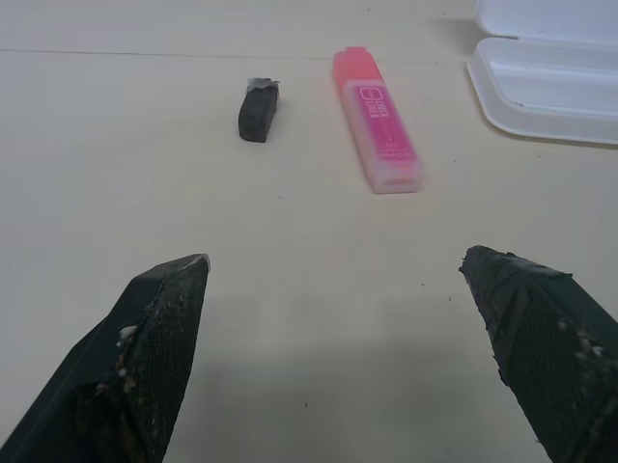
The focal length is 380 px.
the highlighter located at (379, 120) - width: 2.6 cm
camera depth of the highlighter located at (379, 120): 19.2 cm
